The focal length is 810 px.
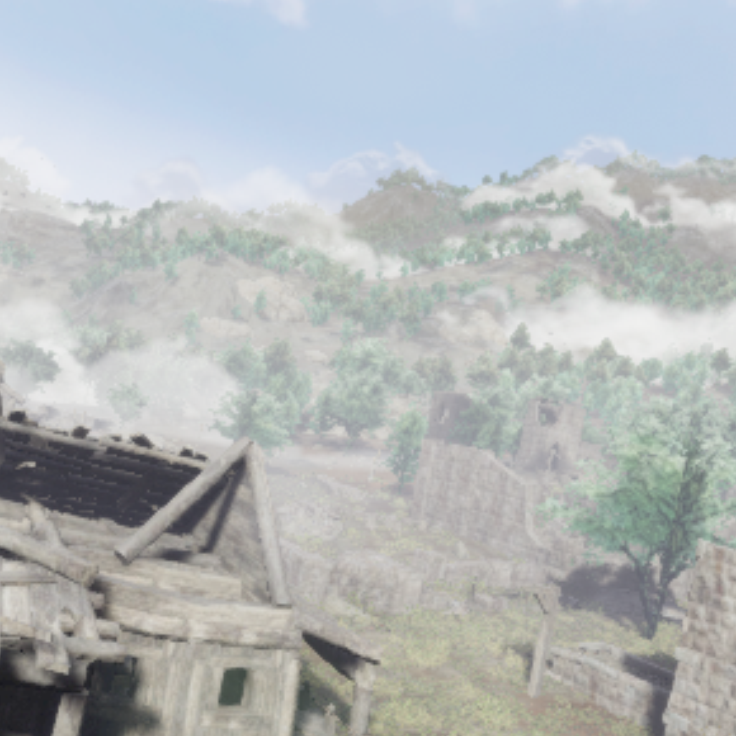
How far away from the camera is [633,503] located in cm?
3704

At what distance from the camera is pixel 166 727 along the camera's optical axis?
15.8 m

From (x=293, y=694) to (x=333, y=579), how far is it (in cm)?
1744

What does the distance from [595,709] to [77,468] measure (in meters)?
17.3

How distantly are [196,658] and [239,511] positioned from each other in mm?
4987

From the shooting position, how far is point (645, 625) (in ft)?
130

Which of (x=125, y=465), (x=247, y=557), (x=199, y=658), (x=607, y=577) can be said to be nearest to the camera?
(x=199, y=658)

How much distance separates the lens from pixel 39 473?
21286 mm

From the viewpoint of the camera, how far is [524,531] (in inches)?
2040

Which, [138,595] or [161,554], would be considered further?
[161,554]

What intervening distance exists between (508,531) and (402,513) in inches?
569

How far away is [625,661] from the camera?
1139 inches

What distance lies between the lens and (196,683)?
16141 mm

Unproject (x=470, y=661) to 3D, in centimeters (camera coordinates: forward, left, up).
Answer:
(2749, -331, -990)

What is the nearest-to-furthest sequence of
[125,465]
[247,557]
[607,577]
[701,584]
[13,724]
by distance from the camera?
[13,724]
[247,557]
[125,465]
[701,584]
[607,577]

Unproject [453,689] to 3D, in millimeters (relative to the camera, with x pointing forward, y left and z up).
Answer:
(25118, -2485, -9918)

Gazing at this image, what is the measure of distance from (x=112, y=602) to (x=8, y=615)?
9.46 ft

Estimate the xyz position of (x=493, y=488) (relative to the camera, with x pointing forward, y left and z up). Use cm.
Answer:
(5488, -810, -821)

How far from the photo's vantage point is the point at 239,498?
68.6ft

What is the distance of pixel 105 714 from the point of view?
1518 cm

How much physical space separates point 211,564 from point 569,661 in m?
13.1

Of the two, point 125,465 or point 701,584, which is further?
point 701,584

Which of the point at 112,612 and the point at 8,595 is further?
the point at 112,612
